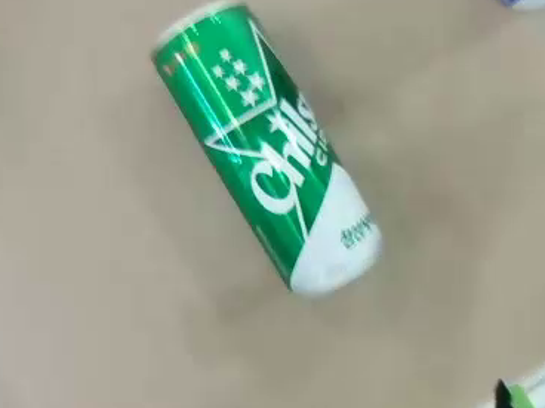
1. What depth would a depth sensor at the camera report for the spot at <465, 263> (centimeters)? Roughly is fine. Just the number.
28
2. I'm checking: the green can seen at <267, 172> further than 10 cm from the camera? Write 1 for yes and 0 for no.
1
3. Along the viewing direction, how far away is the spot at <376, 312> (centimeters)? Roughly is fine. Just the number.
28
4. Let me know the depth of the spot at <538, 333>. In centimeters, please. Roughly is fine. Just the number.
29
